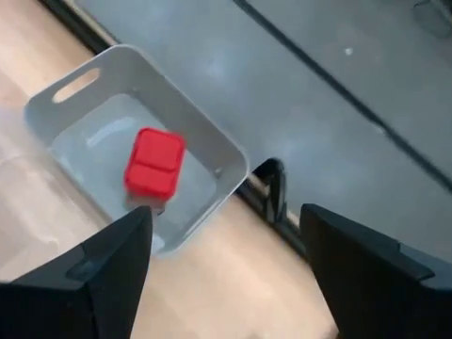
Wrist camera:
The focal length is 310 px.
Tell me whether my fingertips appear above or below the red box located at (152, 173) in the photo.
Below.
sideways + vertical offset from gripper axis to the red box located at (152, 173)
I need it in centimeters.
Left by 4.8cm, down by 4.3cm.
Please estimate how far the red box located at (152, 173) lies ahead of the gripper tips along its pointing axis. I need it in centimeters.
16.1cm.
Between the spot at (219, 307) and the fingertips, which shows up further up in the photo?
The fingertips.
